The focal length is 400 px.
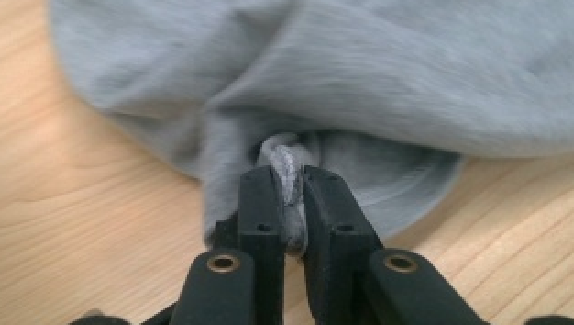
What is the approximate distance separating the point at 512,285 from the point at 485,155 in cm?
4.9

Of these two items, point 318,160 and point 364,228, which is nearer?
point 364,228

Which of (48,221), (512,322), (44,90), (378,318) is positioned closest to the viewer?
(378,318)

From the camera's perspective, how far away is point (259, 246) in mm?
77

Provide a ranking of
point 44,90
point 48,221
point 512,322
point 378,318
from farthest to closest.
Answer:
point 44,90, point 48,221, point 512,322, point 378,318

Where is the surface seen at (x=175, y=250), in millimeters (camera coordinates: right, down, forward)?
(-47, 37, 161)

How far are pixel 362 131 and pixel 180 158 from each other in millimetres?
77

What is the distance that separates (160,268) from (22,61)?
6.21 inches

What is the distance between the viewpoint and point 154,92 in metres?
0.14

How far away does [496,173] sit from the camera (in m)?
0.17

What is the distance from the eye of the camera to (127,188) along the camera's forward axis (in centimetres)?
17.6

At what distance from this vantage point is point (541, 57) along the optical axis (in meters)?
0.17

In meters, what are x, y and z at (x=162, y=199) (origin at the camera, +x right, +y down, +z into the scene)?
(-0.056, 0.016, 0.173)

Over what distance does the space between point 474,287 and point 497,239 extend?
22 mm

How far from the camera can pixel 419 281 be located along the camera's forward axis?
0.220 ft

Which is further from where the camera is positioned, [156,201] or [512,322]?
[156,201]

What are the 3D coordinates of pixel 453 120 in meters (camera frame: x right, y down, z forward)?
(0.054, -0.014, 0.135)

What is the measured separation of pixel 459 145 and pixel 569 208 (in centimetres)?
6.3

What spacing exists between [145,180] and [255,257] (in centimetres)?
11.8

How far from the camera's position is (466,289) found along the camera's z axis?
0.497 ft

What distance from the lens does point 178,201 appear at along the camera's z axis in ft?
0.57

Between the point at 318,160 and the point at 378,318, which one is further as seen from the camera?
the point at 318,160

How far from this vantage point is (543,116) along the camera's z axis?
15.1 centimetres
